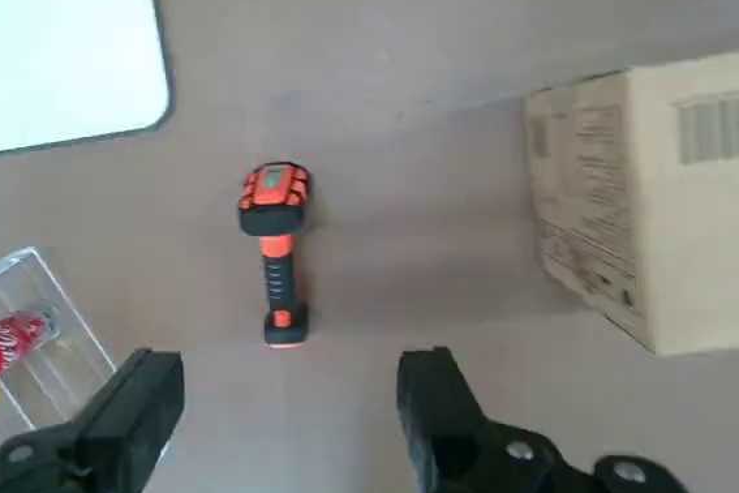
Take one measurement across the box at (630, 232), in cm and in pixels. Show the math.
Actual size ≈ 19.5 cm
Edge pixels: (630, 69), (630, 334)
Size in the image = 334 - 69 = 265 px
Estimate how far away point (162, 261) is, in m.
0.615
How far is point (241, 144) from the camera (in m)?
0.587
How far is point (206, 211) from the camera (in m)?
0.602
